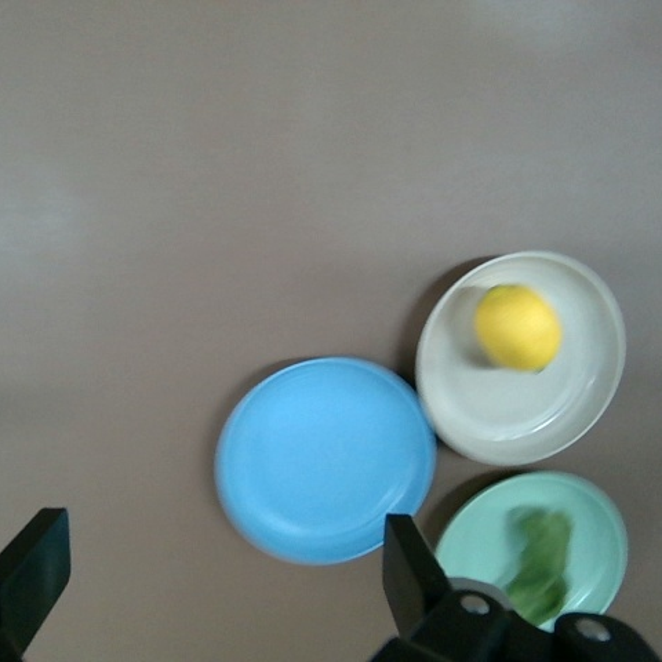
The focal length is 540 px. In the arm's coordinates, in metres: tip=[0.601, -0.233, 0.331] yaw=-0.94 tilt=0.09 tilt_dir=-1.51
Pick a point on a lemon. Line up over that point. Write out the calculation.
Lemon: at (519, 330)
Where the gripper would land: (221, 356)
Error right in the picture ≈ 0.235 m
Error up in the picture ≈ 0.027 m
Picture right, in the arm's axes = (cos(yaw), sin(yaw)) = (cos(-0.94), sin(-0.94)) = (0.590, -0.808)
Picture up, in the arm's axes = (-sin(yaw), cos(yaw)) = (0.808, 0.590)
Move = error right · picture right + error up · picture up = 0.235 · (0.590, -0.808) + 0.027 · (0.808, 0.590) = (0.160, -0.174) m
Target = tip + move = (0.601, -0.233) + (0.160, -0.174) = (0.761, -0.407) m
Distance to move = √(0.160² + (-0.174)²) = 0.236 m
Lined up before moving (within 0.02 m)? 0.236 ≥ 0.02, so no
